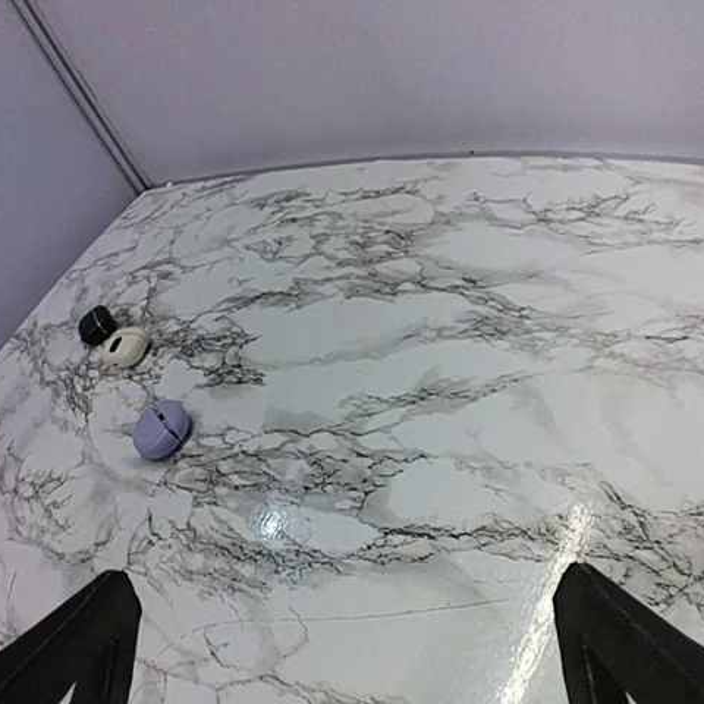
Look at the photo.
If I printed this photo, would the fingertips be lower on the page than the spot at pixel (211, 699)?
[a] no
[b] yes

a

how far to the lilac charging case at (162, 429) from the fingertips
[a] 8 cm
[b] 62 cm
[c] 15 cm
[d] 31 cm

d

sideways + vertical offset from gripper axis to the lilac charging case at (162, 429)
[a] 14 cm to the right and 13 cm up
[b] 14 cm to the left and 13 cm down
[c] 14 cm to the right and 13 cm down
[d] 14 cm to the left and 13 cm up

b

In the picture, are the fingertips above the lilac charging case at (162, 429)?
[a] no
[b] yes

a

